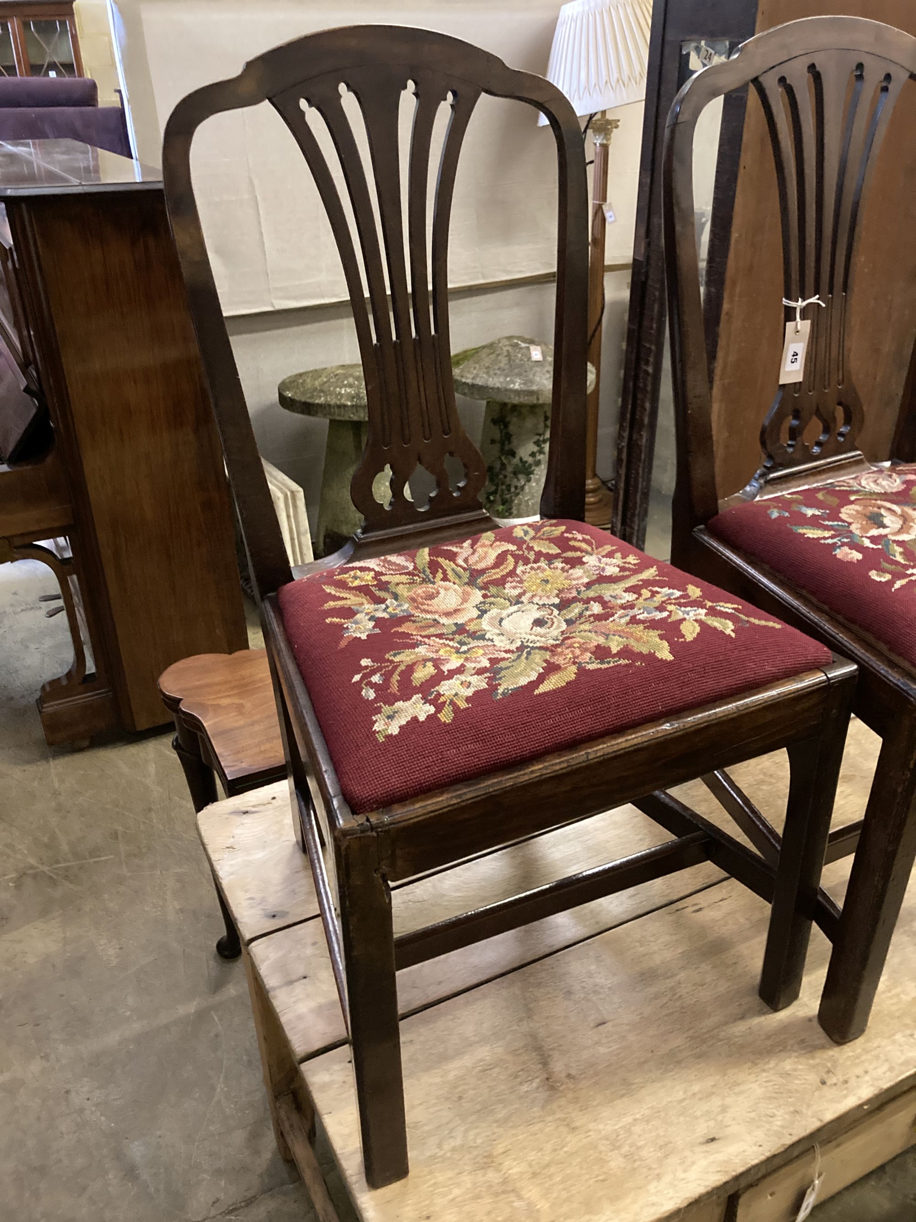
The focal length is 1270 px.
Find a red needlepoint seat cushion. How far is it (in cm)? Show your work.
Position in the image: (515, 653)
Opposite edges: (304, 677), (822, 648)
Span in pixels = sqrt((822 - 304)^2 + (677 - 648)^2) = 519 px
True span ≈ 41.6 cm
Depth = focal length * true span / span in pixels = 1270 * 41.6 / 519 = 101.8 cm
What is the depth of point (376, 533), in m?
1.228
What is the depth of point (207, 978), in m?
1.516
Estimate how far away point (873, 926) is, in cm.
107.5
